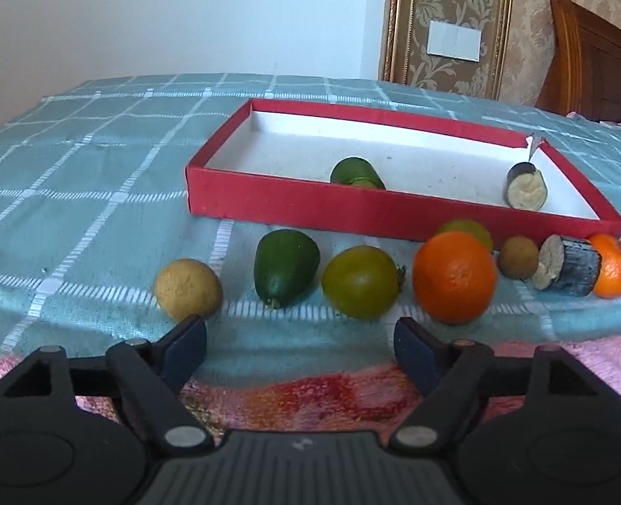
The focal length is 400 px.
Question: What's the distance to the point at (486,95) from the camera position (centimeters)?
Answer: Approx. 99.9 cm.

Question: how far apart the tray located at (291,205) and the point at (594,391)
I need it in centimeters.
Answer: Approx. 19.3 cm.

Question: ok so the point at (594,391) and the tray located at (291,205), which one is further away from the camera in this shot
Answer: The tray located at (291,205).

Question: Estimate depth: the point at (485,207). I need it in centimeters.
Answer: Approx. 22.0 cm.

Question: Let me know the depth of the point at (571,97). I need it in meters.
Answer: Approx. 0.971 m.

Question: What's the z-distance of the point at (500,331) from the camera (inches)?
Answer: Approx. 7.2 in.

